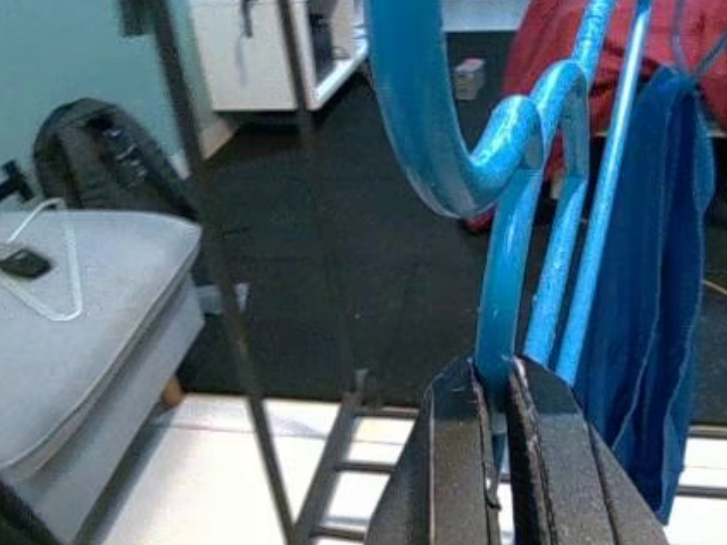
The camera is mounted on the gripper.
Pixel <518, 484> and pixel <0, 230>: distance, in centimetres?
Around 124.1 cm.
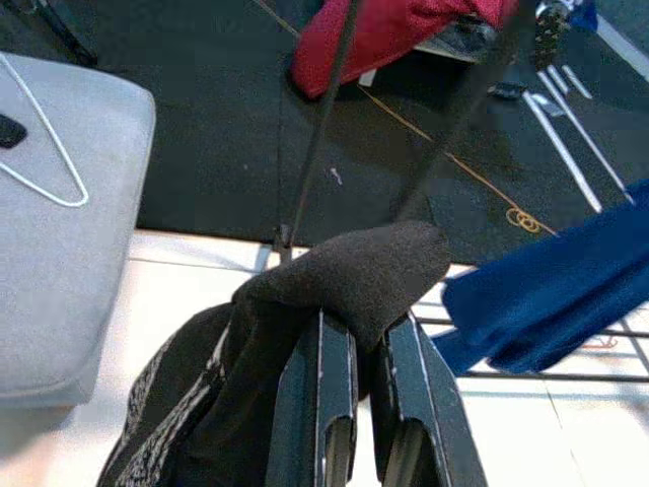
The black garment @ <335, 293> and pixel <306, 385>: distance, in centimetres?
Around 2.0 cm.
